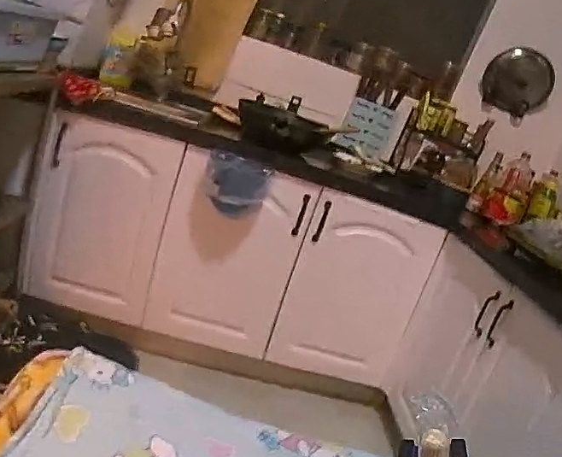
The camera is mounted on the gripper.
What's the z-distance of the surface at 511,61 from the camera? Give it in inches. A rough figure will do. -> 74 in
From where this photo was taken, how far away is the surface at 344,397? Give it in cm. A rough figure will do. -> 169 cm
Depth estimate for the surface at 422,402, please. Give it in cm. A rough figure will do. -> 137 cm
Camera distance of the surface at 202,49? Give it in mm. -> 1870 mm
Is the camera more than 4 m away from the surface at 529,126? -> no
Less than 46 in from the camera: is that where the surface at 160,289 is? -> no
